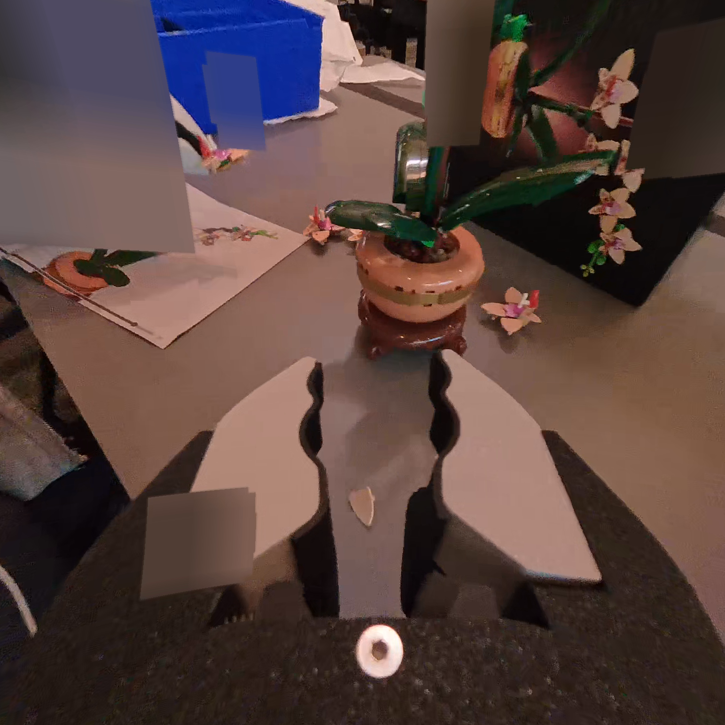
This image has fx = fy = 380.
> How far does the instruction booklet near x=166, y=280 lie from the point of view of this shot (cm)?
33.5 cm.
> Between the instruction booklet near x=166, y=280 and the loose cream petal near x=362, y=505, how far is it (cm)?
25.7 cm.
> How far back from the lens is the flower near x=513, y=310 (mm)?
294 mm.
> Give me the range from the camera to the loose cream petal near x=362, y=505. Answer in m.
0.202 m.
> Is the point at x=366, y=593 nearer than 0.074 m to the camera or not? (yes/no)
No.
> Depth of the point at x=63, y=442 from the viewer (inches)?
13.1 in.
